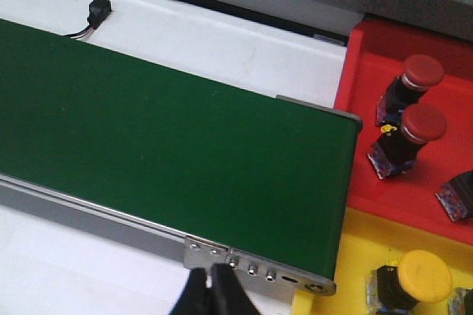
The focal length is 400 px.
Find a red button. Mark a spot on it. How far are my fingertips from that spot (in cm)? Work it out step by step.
Where the fingertips would meet: pixel (217, 299), depth ≈ 11.7 cm
Red button: pixel (422, 69), depth ≈ 37.8 cm
Forward = object depth - fingertip depth = 37.8 - 11.7 = 26.1 cm
Right of the fingertips ≈ 19.6 cm
Down from the fingertips ≈ -14.1 cm
Total distance = sqrt(forward^2 + right^2 + down^2) = sqrt(26.1^2 + 19.6^2 + (-14.1)^2) = 35.6 cm
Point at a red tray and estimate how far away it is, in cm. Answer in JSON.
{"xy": [380, 44], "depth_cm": 47.9}
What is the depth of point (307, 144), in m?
0.341
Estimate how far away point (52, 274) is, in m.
0.347
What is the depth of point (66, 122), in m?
0.336
